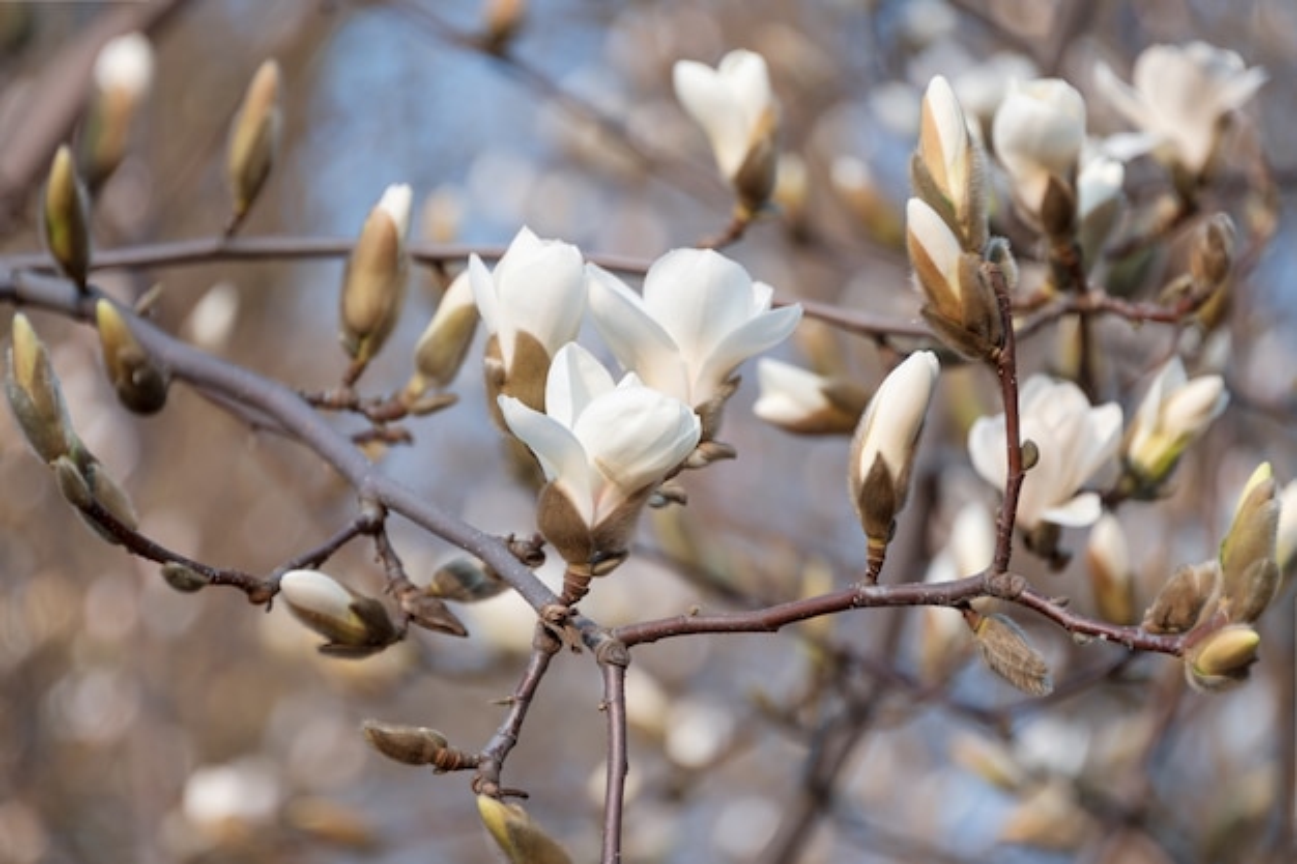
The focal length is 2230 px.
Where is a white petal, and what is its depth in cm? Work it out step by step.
Pixel: (635, 334)
Edge pixels: (587, 266), (684, 396)
Apparent size = sqrt((684 - 587)^2 + (396 - 266)^2) = 162 px
Actual size ≈ 4.4 cm
Distance from the camera = focal length * actual size / apparent size = 2230 * 4.4 / 162 = 60.6 cm
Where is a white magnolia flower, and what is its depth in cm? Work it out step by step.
Pixel: (688, 322)
Edge pixels: (593, 318), (794, 326)
Apparent size = sqrt((794 - 593)^2 + (326 - 318)^2) = 201 px
Actual size ≈ 5.5 cm
Distance from the camera = focal length * actual size / apparent size = 2230 * 5.5 / 201 = 61.0 cm
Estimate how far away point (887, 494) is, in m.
0.595
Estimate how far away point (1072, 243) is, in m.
0.734
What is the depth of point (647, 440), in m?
0.566
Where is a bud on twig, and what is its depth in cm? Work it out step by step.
Pixel: (889, 446)
Edge pixels: (871, 556), (918, 351)
Apparent size = sqrt((918 - 871)^2 + (556 - 351)^2) = 210 px
Actual size ≈ 5.6 cm
Distance from the camera = focal length * actual size / apparent size = 2230 * 5.6 / 210 = 59.5 cm
